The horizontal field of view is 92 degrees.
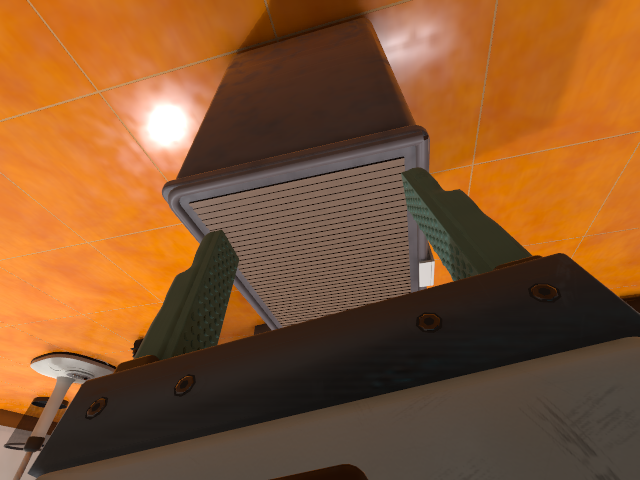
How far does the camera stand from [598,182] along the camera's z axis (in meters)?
0.83

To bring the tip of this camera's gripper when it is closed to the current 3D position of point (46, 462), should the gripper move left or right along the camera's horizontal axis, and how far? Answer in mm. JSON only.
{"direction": "left", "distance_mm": 49}

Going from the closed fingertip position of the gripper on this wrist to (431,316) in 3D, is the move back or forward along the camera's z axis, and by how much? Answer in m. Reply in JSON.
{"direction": "back", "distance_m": 0.094}

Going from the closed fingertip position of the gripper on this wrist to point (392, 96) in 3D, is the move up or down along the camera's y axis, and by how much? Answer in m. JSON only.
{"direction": "up", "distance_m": 0.145}

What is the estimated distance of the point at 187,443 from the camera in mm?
54

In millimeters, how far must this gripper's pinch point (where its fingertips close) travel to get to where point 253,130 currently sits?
254

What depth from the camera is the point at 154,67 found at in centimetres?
59.6

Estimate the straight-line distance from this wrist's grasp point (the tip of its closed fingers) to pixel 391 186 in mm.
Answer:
196

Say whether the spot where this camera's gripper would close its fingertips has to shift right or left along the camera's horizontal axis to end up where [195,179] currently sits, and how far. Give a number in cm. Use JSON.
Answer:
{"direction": "left", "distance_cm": 12.5}

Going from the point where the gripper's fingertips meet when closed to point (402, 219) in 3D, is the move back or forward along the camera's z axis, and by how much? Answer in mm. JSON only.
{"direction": "forward", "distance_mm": 209}

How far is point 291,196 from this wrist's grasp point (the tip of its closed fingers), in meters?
0.18

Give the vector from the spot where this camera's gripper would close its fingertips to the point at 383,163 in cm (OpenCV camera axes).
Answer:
(6.4, -6.4, 15.0)

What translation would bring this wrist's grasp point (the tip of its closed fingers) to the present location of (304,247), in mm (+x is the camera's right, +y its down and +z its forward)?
(-17, 20, 246)

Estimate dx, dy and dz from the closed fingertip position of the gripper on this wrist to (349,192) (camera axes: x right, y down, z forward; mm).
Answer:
(34, -40, 177)

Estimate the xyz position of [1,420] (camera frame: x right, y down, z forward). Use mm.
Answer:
(-2444, 1385, 2388)

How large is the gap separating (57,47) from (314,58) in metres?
0.49

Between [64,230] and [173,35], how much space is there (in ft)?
2.32

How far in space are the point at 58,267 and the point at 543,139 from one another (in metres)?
1.49

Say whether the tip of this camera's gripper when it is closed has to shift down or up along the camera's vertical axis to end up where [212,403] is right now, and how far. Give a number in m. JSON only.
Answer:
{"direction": "down", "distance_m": 0.041}

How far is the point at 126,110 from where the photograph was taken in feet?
2.16
